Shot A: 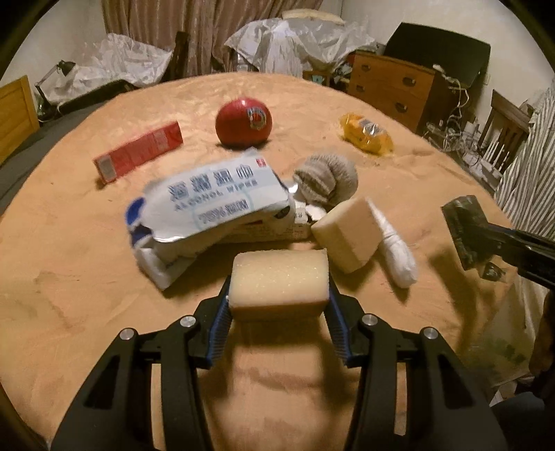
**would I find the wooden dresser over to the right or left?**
Right.

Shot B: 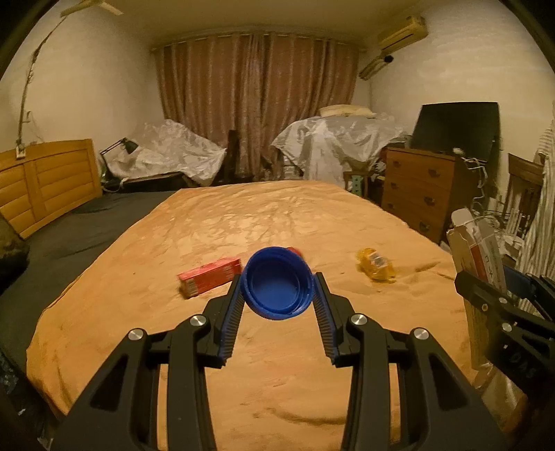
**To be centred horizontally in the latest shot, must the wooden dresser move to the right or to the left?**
Left.

